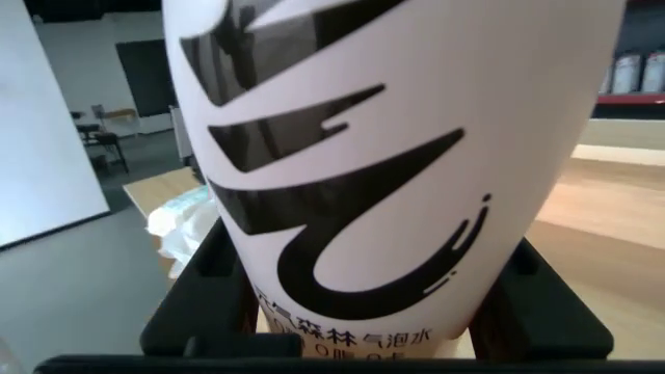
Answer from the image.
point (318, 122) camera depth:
1.8 in
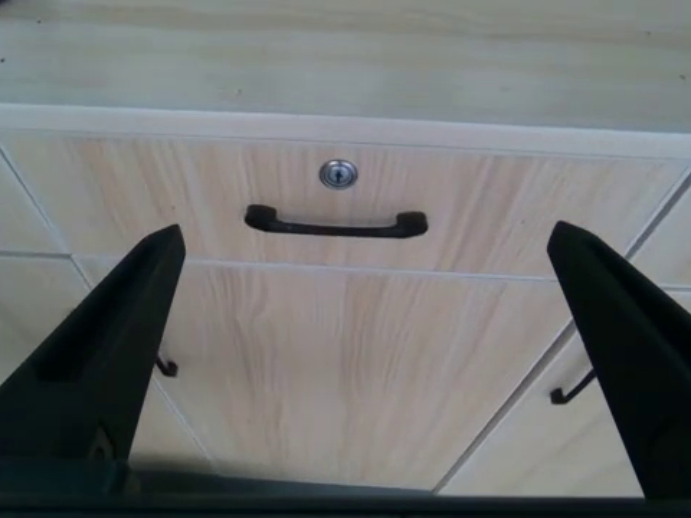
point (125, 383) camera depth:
3.4 in
